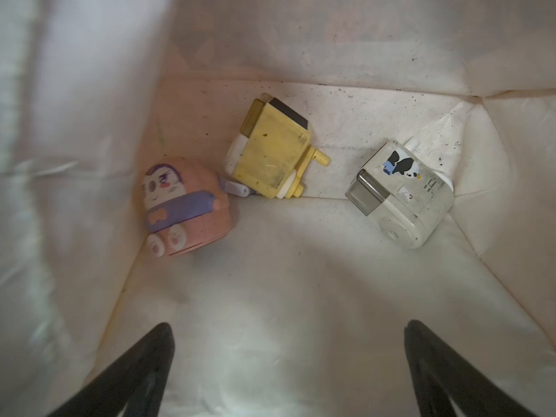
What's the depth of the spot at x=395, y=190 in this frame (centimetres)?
Roughly 21.1 cm.
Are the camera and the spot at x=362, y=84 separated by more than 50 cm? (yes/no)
no
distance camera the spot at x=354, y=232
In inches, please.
9.7 in from the camera.
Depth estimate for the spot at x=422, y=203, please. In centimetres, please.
The spot at x=422, y=203 sits about 20.6 cm away.
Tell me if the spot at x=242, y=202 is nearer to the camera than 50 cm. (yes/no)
yes
